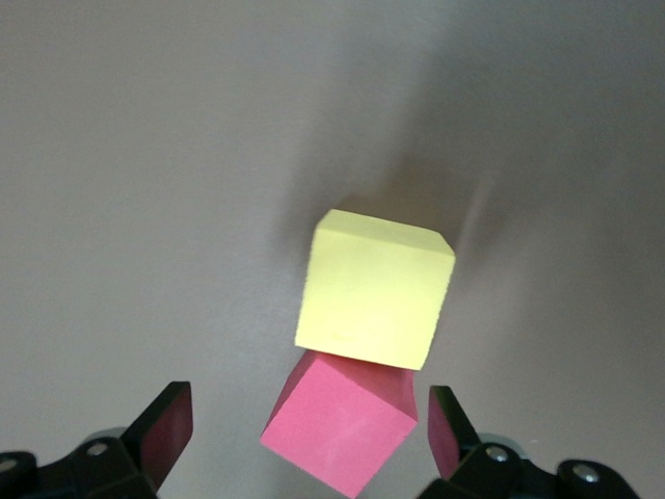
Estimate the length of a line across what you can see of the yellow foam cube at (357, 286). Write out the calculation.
Actual size ≈ 6.2 cm
Edges: (307, 276), (441, 304)
Size in pixels = √((441 - 307)² + (304 - 276)²) = 137 px
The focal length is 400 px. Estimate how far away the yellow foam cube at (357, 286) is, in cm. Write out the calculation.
Depth = focal length · actual size / size in pixels = 400 · 6.2 / 137 = 18.1 cm
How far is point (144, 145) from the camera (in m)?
0.241
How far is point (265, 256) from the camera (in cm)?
24.8
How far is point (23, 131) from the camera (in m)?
0.248
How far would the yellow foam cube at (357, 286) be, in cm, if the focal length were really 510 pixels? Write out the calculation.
Depth = focal length · actual size / size in pixels = 510 · 6.2 / 137 = 23.1 cm
